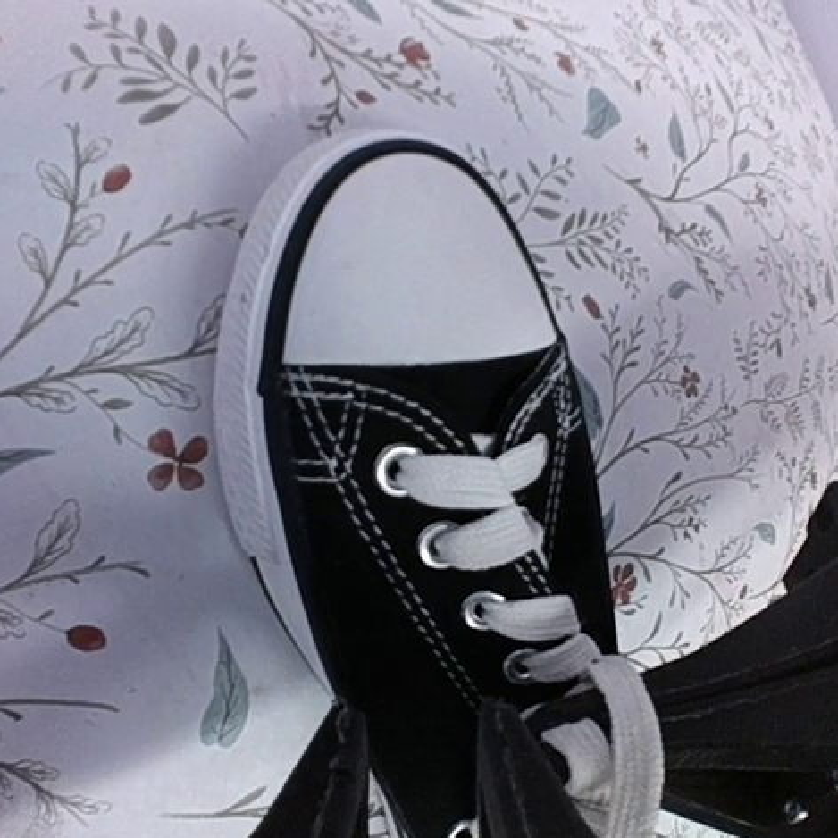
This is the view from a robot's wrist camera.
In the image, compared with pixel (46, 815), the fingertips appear higher.
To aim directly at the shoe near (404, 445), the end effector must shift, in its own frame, up.
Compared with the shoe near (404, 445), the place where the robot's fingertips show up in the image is lower.
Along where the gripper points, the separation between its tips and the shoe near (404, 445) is 3 centimetres.
